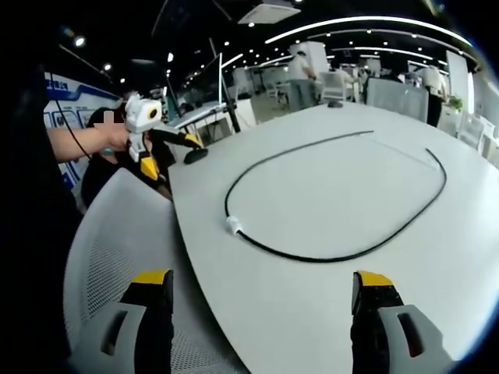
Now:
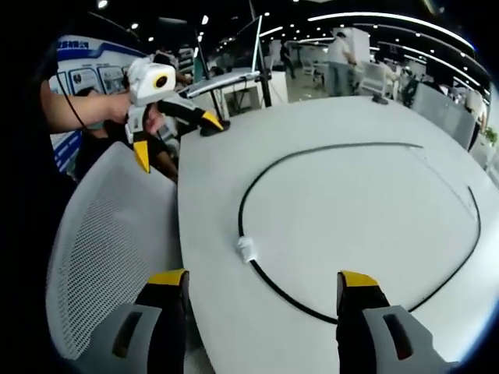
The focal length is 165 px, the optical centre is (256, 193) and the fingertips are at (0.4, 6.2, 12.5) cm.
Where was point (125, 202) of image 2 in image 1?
[132, 217]
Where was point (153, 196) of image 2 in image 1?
[155, 210]
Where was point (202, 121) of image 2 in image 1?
[185, 141]
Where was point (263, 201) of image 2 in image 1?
[246, 196]
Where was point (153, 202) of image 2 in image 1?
[156, 215]
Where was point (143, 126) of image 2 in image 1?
[144, 148]
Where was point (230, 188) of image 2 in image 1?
[216, 192]
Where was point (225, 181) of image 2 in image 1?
[211, 188]
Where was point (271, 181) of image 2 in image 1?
[249, 182]
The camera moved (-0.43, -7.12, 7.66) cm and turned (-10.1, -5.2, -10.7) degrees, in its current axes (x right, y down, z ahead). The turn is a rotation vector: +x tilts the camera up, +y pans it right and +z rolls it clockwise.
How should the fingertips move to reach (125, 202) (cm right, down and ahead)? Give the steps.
Same point in image 1: (132, 217)
Lens distortion: too large to triangulate
Estimated depth ≈ 21.4 cm
Right of the camera ≈ -22.0 cm
Down from the camera ≈ 1.4 cm
Offset = (right, down, depth) - fingertips = (-22.0, 1.4, 21.4) - (0.4, 6.2, 12.5) = (-22.4, -4.8, 8.9) cm
Between the fingers? no
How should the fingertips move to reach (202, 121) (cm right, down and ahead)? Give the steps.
Same point in image 1: (185, 141)
Lens distortion: too large to triangulate
Estimated depth ≈ 27.2 cm
Right of the camera ≈ -10.0 cm
Down from the camera ≈ -13.4 cm
Offset = (right, down, depth) - fingertips = (-10.0, -13.4, 27.2) - (0.4, 6.2, 12.5) = (-10.4, -19.6, 14.7) cm
Between the fingers? no
